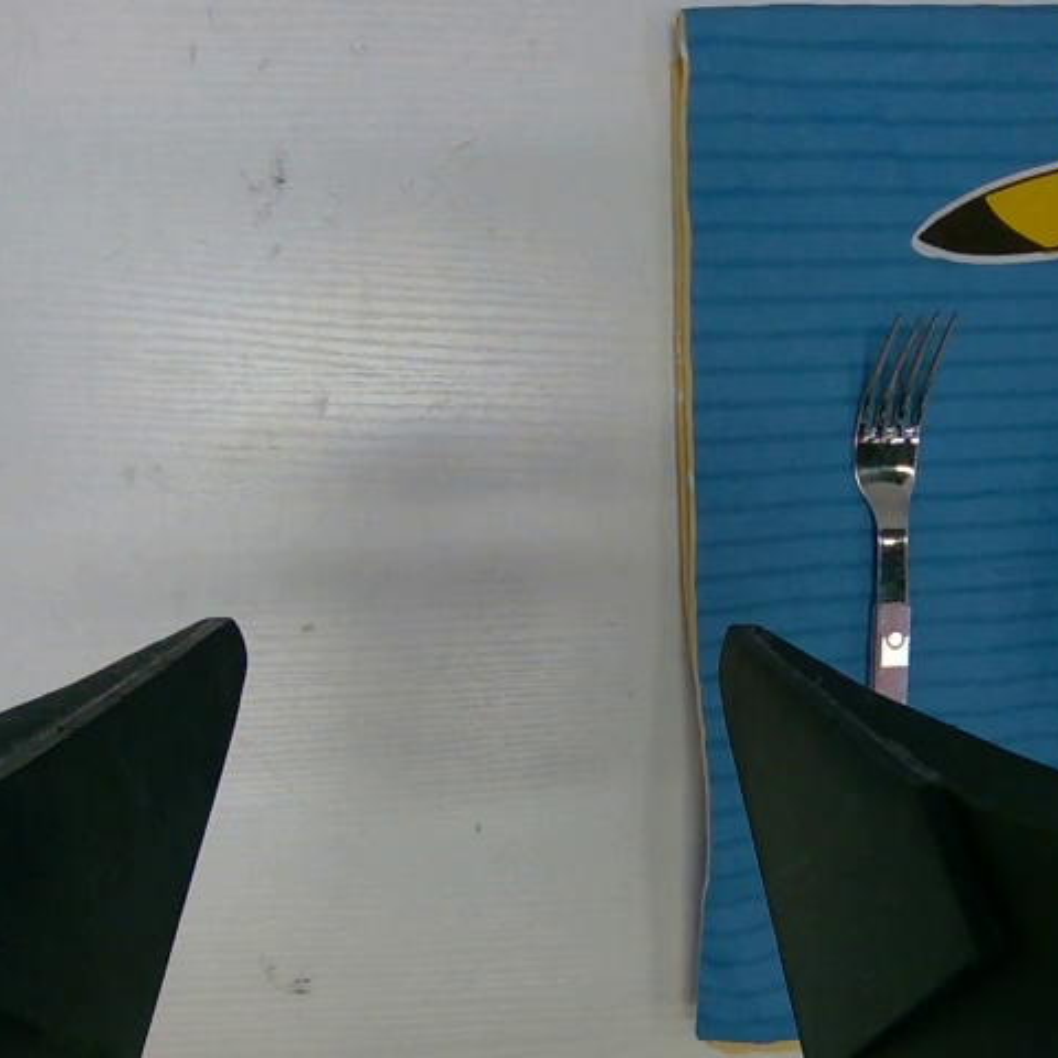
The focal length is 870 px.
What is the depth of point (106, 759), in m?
0.101
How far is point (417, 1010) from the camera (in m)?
0.308
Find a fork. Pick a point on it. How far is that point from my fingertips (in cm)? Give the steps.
Where the fingertips would meet: at (481, 641), depth ≈ 14.9 cm
Fork: at (898, 391), depth ≈ 29.4 cm
Forward = object depth - fingertip depth = 29.4 - 14.9 = 14.5 cm
Right of the fingertips ≈ 13.8 cm
Down from the fingertips ≈ -6.9 cm
Distance = √(forward² + right² + down²) = √(14.5² + 13.8² + (-6.9)²) = 21.2 cm
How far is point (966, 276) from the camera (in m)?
0.293
